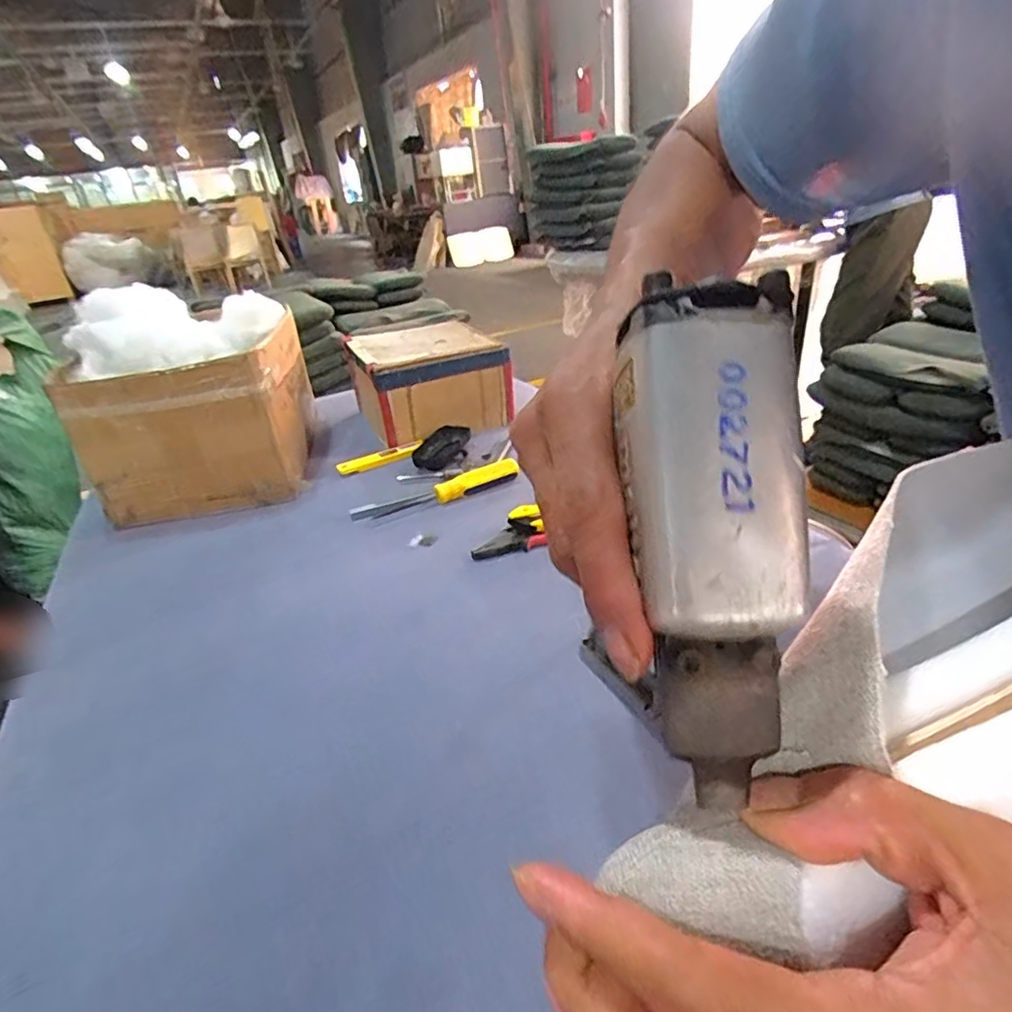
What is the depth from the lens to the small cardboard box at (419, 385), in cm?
98.0
